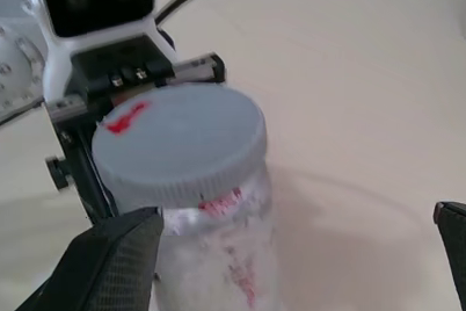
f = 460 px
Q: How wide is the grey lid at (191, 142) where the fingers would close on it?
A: Roughly 5.1 centimeters.
